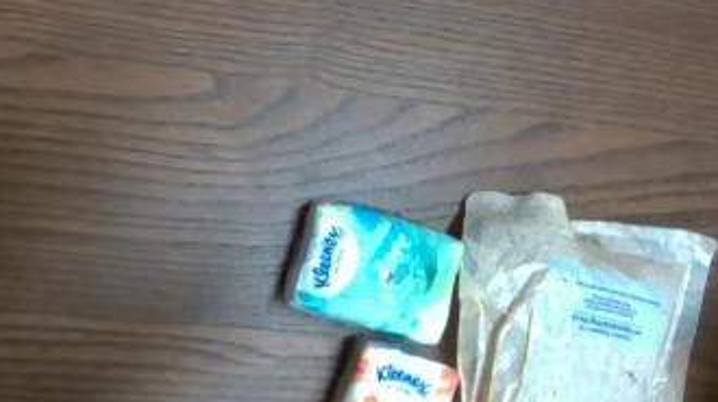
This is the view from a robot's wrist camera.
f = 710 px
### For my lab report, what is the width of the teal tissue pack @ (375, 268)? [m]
0.053

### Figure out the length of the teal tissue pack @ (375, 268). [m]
0.076

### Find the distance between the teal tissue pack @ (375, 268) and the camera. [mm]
327

